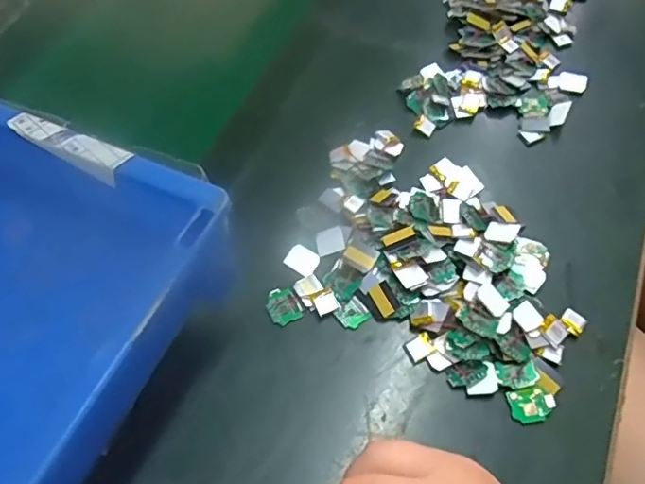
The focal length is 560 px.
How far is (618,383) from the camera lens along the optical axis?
35.2cm

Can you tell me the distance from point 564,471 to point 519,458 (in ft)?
0.08

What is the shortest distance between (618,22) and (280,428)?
477 mm

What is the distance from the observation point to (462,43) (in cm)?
49.1

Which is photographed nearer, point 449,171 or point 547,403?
point 547,403

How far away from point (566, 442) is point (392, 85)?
1.003ft

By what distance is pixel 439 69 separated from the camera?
1.587ft

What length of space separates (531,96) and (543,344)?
22.3 centimetres

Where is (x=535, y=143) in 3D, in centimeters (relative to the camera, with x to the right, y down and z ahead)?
(17.3, -8.0, 45.1)

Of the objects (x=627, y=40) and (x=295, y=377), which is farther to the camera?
(x=627, y=40)

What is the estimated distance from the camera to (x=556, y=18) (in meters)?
0.51

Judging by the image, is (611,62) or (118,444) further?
(611,62)

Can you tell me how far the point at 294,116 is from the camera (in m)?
0.45

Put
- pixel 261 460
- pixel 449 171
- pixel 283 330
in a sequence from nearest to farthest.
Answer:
1. pixel 261 460
2. pixel 283 330
3. pixel 449 171

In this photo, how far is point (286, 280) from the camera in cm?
38.2

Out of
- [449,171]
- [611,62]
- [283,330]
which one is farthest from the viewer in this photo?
[611,62]

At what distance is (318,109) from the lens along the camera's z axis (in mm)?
458

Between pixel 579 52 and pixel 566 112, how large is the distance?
0.300 feet

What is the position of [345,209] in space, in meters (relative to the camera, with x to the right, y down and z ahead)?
(0.017, -0.024, 0.404)

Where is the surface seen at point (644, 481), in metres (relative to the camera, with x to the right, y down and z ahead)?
(0.228, 0.170, 0.395)

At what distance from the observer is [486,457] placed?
0.33 m

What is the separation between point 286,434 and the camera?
1.113ft

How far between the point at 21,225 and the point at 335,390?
0.21m
